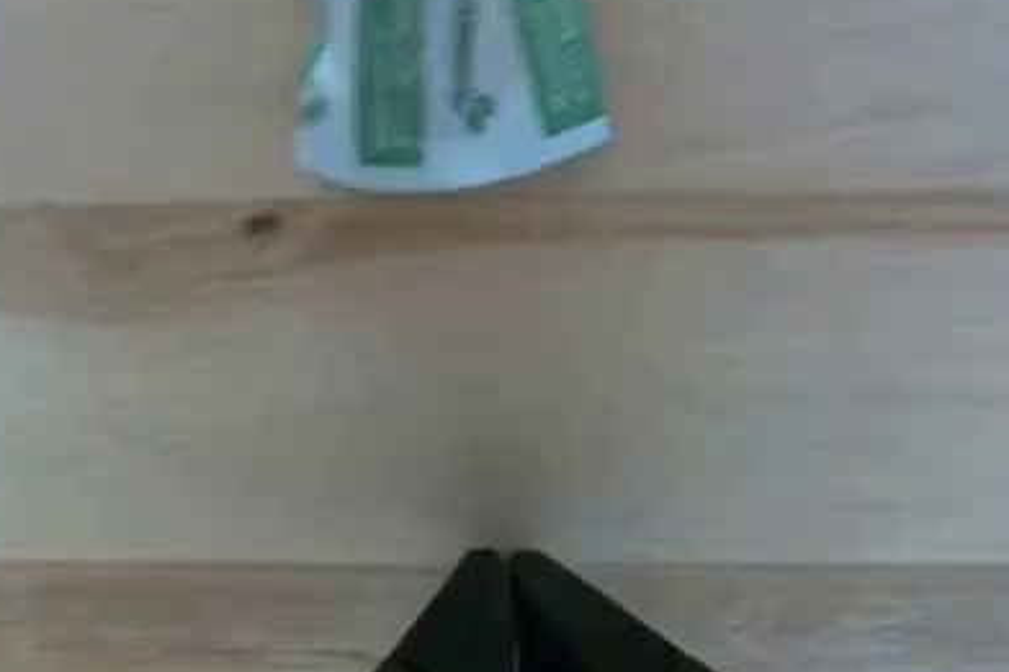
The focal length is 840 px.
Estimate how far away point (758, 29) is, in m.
0.082
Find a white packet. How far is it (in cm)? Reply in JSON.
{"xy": [454, 101], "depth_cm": 8.3}
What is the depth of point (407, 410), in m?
0.100
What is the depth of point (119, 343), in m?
0.097
